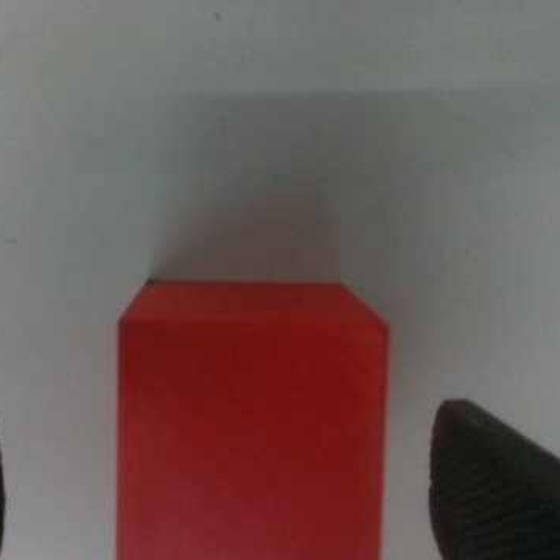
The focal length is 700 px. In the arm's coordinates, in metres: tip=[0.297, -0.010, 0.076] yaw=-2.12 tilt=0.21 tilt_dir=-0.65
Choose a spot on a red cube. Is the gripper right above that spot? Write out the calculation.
Red cube: pixel (249, 420)
Spot straight below the gripper: (210, 432)
Gap right in the picture ≈ 0.007 m
Gap up in the picture ≈ 0.002 m
Picture right, in the arm's axes = (cos(yaw), sin(yaw)) = (cos(-2.12), sin(-2.12)) = (-0.522, -0.853)
Picture up, in the arm's axes = (-sin(yaw), cos(yaw)) = (0.853, -0.522)
Move = gap right · picture right + gap up · picture up = 0.007 · (-0.522, -0.853) + 0.002 · (0.853, -0.522) = (-0.002, -0.007) m
Goal = tip + move = (0.297, -0.010) + (-0.002, -0.007) = (0.295, -0.017) m
Length of the move = √((-0.002)² + (-0.007)²) = 0.007 m
Lined up (within 0.02 m)? 0.007 < 0.02, so yes
